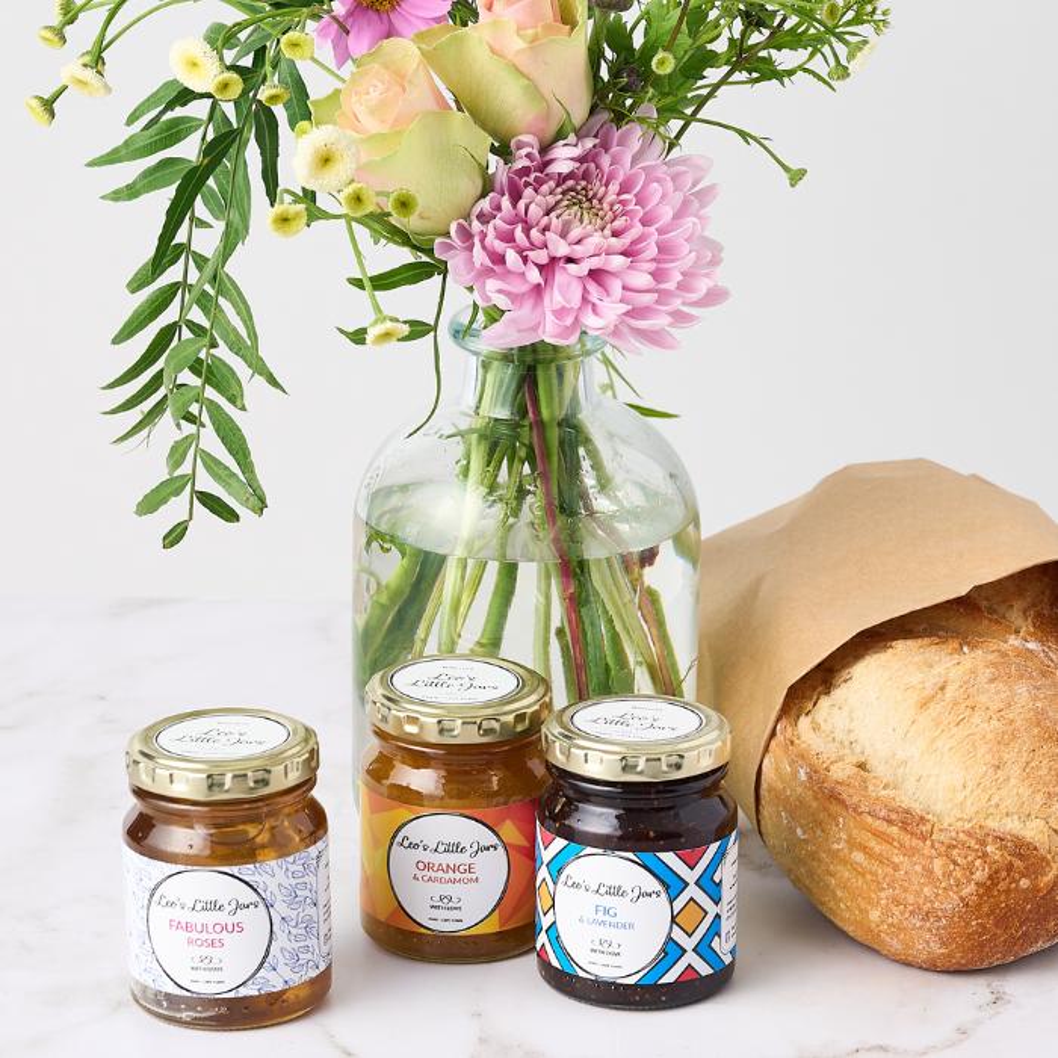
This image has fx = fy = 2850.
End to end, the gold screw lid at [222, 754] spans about 5.6cm.
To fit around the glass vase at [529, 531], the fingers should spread 12.0cm.
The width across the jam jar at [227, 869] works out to 5.9cm.
